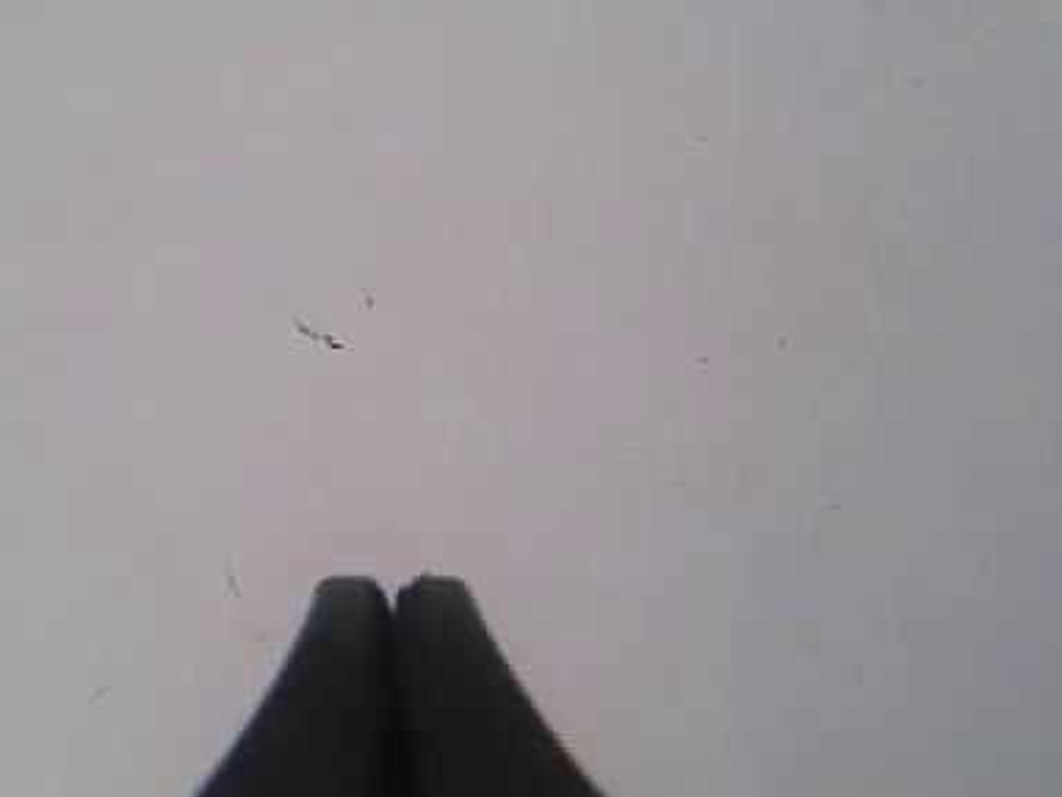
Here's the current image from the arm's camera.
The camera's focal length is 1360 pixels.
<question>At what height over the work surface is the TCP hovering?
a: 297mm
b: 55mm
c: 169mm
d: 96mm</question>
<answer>c: 169mm</answer>
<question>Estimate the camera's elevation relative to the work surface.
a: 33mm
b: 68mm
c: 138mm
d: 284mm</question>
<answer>d: 284mm</answer>
